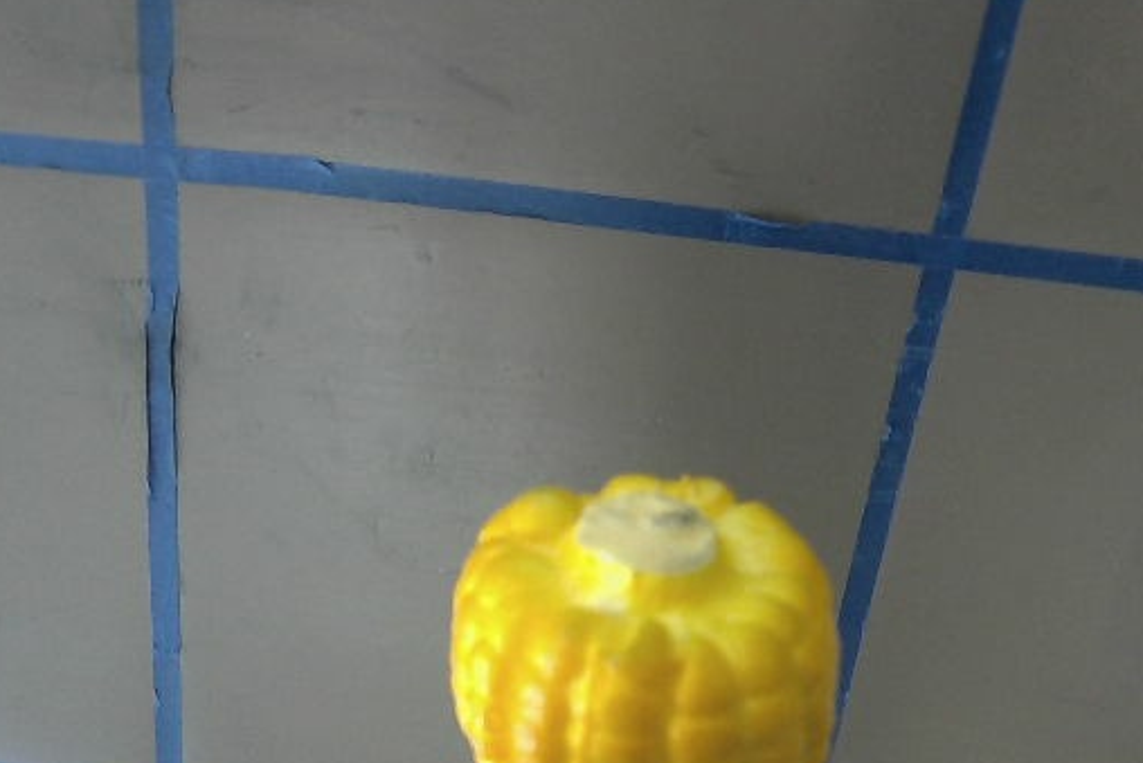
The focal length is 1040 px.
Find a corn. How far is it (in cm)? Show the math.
Pixel: (644, 633)
Opposite edges: (462, 725), (831, 725)
Size in the image = 831 - 462 = 369 px
Actual size ~ 4.3 cm
Distance from the camera = focal length * actual size / size in the image = 1040 * 4.3 / 369 = 12.1 cm
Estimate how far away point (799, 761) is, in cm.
12.0
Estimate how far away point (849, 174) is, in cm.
31.0
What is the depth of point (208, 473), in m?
0.35
